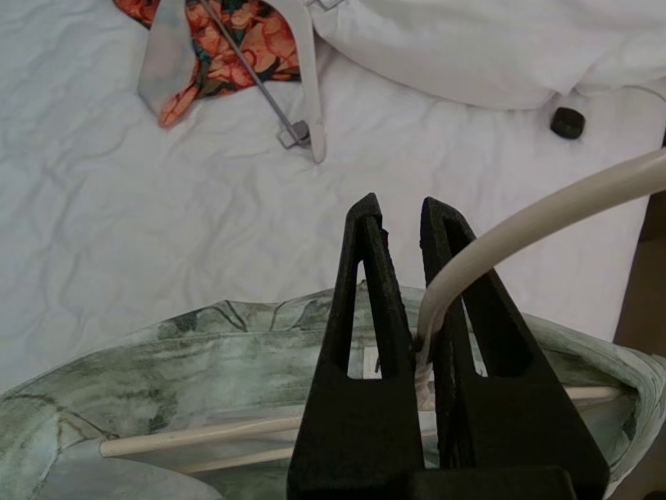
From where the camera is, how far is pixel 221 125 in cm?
82.9

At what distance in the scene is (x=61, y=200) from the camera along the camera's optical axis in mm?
752

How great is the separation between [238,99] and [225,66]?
0.06m

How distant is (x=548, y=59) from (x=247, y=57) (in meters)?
0.48

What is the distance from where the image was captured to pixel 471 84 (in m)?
0.84

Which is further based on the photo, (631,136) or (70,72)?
(631,136)

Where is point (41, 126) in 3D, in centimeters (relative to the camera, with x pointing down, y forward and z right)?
(-18.0, 79.3, -42.4)

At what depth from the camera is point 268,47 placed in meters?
0.87

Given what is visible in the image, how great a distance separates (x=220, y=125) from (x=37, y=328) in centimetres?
37.8

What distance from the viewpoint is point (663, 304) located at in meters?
1.41

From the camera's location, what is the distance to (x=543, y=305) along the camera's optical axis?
29.74 inches

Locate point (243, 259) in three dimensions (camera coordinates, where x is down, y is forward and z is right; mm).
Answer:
(11, 742, -123)

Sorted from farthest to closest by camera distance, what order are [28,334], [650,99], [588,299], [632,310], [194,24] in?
[632,310] → [650,99] → [194,24] → [588,299] → [28,334]

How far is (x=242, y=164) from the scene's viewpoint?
804 millimetres

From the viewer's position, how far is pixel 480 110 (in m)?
0.89

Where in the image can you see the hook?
(618, 176)

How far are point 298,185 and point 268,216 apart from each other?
0.07 meters

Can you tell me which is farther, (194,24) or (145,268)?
(194,24)
